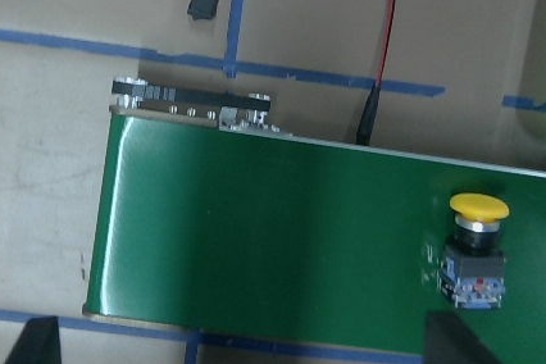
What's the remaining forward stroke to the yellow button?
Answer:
10.5 inches
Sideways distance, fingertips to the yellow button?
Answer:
right by 7.6 inches
